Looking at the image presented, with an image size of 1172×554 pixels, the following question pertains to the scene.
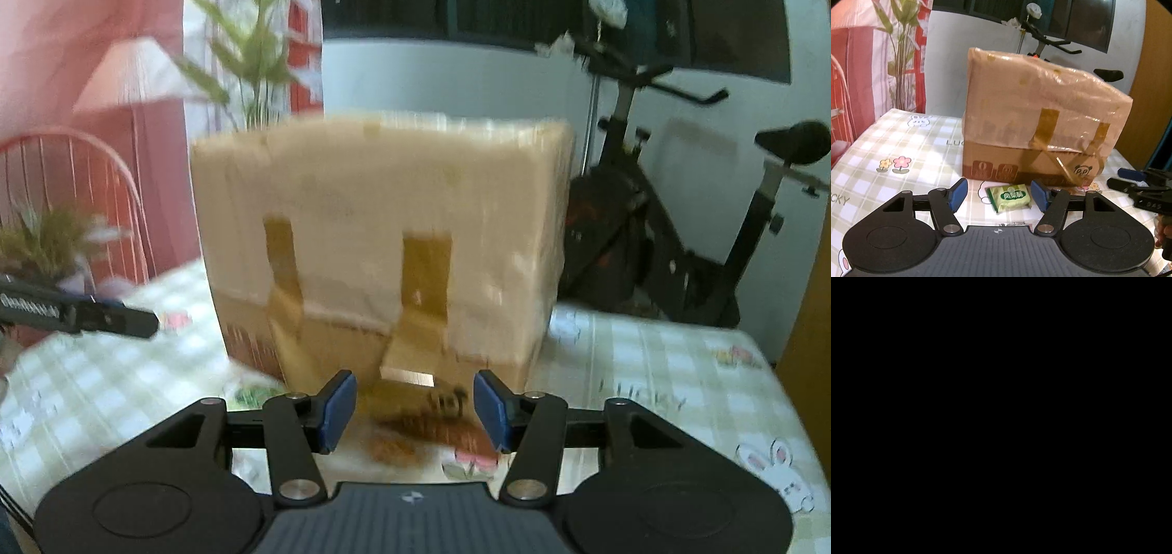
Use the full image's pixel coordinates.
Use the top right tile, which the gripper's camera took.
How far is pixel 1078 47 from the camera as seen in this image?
1122mm

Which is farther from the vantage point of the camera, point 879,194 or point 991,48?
point 991,48

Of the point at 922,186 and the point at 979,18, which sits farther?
the point at 979,18

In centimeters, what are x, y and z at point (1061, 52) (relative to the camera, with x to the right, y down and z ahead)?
(58.2, -85.9, 124.8)

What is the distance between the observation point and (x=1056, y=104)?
0.206 metres

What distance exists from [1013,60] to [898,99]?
0.568 meters

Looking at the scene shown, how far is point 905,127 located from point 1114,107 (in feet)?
1.620

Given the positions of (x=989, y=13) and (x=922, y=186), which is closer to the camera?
(x=922, y=186)

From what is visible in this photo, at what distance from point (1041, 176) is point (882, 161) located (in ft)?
1.084

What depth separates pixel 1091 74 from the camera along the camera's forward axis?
44.55 inches

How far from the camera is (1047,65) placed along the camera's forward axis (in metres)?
0.178

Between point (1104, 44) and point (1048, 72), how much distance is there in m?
1.403

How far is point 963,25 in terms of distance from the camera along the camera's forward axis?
3.066 feet

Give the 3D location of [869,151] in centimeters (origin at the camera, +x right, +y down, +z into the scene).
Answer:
(-30.8, 1.7, 28.3)

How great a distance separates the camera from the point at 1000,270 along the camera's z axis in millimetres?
38

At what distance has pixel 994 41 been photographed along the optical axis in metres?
1.233

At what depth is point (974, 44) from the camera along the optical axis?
1.106 meters
